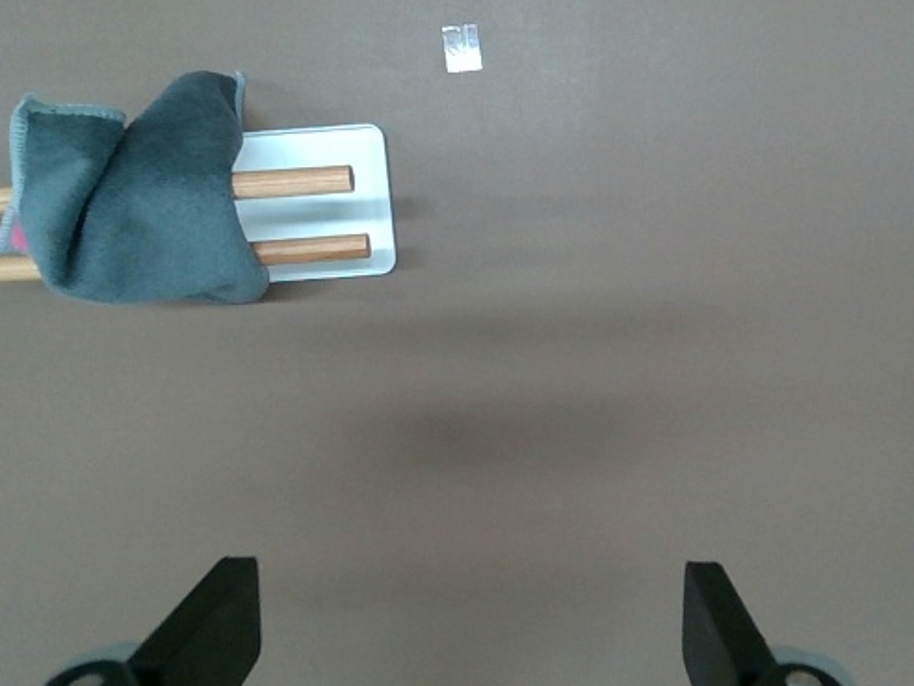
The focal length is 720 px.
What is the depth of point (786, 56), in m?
0.508
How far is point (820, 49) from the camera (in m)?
0.508
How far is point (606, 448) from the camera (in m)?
0.555
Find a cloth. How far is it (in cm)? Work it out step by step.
Position in the image: (125, 218)
Opposite edges: (13, 186), (231, 186)
Span in the image = 231 − 13 = 218 px
True span ≈ 10.5 cm
Distance from the camera = focal length × true span ÷ span in the image = 720 × 10.5 ÷ 218 = 34.7 cm
